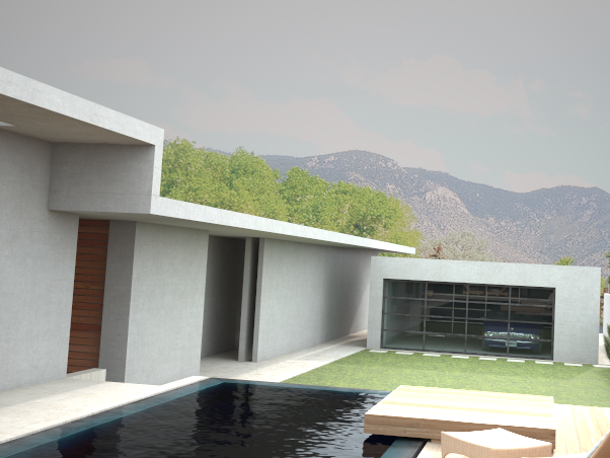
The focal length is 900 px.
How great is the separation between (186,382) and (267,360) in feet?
30.3

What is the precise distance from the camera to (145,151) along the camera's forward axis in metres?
12.1

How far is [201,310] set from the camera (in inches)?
713

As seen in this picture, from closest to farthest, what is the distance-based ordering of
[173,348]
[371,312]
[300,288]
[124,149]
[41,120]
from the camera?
[41,120] → [124,149] → [173,348] → [300,288] → [371,312]

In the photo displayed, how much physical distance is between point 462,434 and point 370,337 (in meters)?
18.7

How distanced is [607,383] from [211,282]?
989 cm

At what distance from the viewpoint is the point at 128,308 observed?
49.4 ft

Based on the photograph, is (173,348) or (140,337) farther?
(173,348)

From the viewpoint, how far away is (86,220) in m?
15.6

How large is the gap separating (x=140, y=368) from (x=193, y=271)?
2627 millimetres

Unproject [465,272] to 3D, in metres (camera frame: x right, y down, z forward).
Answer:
(4.79, 1.29, 26.49)

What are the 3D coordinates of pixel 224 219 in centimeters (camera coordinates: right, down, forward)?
(-131, -16, 1480)

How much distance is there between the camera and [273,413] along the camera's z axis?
10898 mm

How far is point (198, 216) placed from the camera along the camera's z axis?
13.7 meters

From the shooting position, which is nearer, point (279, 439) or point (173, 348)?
point (279, 439)

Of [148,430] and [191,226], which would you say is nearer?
[148,430]

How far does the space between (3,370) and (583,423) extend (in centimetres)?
730

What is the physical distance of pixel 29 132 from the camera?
11549 millimetres

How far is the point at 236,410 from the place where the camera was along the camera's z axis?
11006 mm

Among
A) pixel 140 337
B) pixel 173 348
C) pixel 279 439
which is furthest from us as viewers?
pixel 173 348

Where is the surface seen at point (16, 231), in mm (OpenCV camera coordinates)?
(-3673, 23, 11809)

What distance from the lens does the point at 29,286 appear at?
12182 mm

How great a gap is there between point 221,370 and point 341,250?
11.0 m
